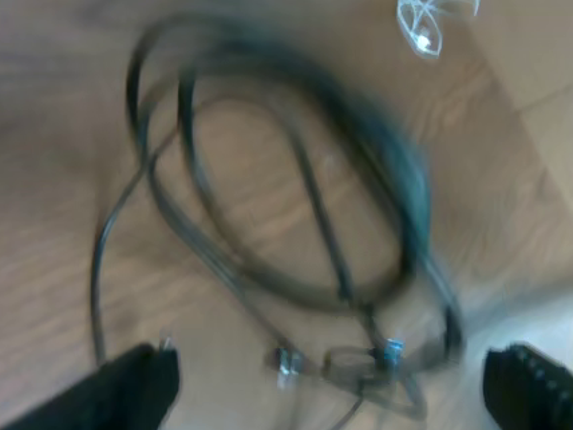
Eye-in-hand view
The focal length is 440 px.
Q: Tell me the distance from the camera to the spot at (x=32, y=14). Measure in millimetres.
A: 351
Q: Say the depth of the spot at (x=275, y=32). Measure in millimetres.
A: 497
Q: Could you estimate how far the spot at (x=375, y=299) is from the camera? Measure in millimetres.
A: 454
